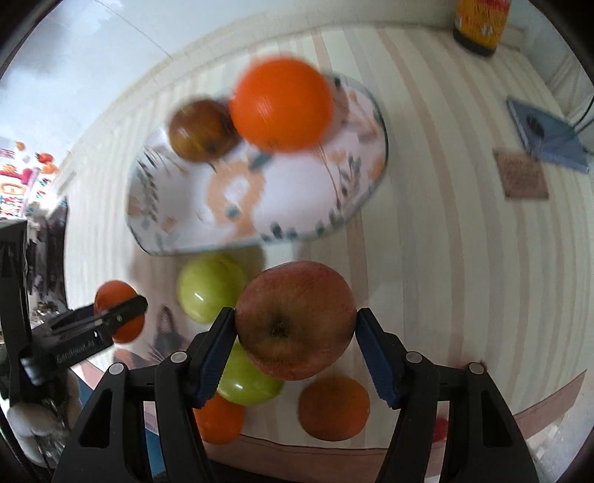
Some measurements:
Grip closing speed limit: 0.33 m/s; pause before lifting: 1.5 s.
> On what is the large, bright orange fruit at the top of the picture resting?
The bright orange fruit is resting on the patterned plate.
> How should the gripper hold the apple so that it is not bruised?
It should hold the apple with gentle, even pressure from both sides.
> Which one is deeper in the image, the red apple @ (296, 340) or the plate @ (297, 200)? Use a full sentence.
Depth comparison of the plate @ (297, 200) and the red apple @ (296, 340): the farther is the plate.
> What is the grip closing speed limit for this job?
0.33 m/s
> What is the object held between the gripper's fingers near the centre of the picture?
A reddish apple
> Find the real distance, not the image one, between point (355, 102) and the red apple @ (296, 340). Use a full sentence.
A straight line from point (355, 102) to the red apple @ (296, 340) would be 177 mm long.
